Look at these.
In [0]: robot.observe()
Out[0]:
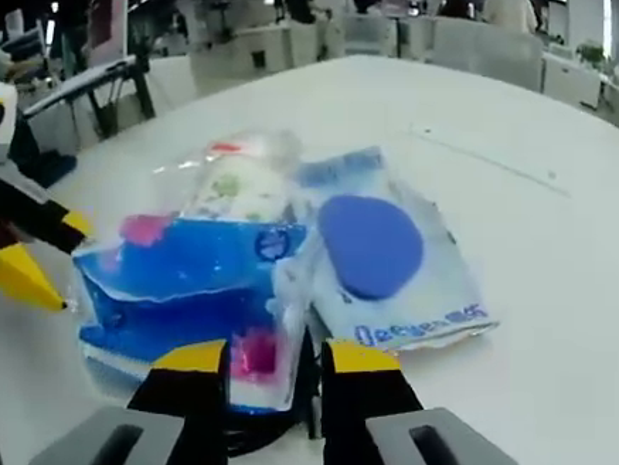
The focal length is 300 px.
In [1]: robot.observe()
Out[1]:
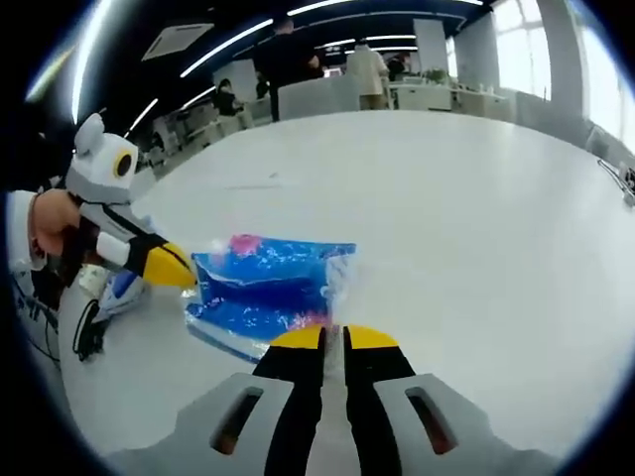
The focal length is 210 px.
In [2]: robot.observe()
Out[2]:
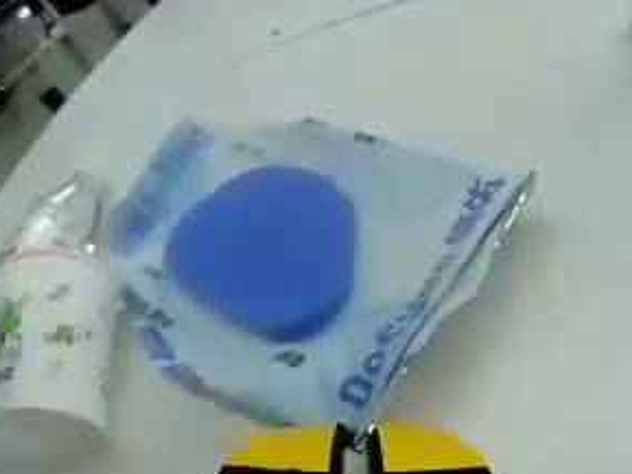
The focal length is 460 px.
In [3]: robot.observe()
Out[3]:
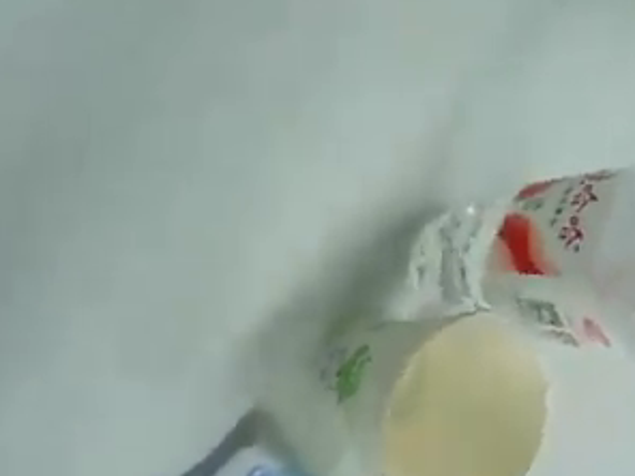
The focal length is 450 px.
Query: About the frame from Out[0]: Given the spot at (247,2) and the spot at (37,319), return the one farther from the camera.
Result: The spot at (247,2)
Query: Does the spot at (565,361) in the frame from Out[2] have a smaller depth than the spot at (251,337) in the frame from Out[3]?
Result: Yes
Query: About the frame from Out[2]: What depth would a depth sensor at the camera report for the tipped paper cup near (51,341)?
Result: 165 millimetres
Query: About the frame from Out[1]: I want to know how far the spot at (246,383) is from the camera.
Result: 51 millimetres
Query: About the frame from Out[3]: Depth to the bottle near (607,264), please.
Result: 99 millimetres
